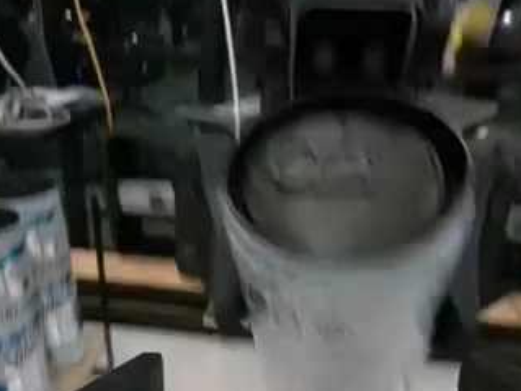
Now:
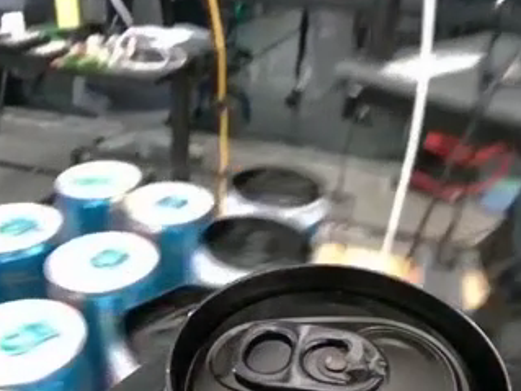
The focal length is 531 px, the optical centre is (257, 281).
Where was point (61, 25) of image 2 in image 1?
out of view
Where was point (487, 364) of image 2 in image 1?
on the gripper
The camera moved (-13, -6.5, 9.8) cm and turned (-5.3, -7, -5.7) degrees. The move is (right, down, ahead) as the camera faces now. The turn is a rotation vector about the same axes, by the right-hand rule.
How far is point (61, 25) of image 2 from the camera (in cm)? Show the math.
In image 1: out of view, so can't triangulate
Depth ≈ 196.4 cm
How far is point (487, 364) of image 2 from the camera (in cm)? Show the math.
In image 1: it moves with the camera, so can't triangulate
Depth ≈ 8.7 cm
